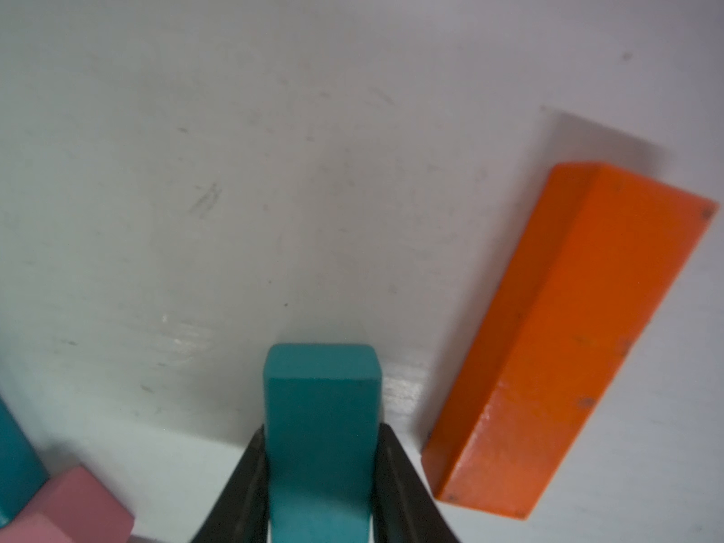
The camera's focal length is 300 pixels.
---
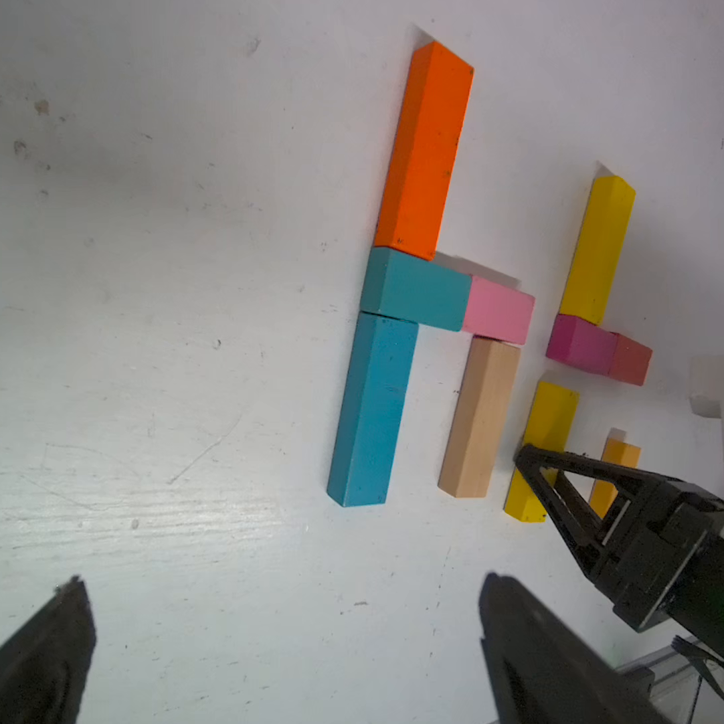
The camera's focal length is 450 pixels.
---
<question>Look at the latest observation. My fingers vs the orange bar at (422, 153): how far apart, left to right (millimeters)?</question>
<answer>right: 60 mm</answer>
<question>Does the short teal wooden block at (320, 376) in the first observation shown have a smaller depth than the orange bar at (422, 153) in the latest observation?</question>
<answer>yes</answer>
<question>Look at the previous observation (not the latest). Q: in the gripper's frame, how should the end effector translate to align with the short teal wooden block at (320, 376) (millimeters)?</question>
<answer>left: 1 mm / up: 34 mm</answer>
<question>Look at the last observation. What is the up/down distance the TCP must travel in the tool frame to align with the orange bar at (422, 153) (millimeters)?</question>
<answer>up: 68 mm</answer>
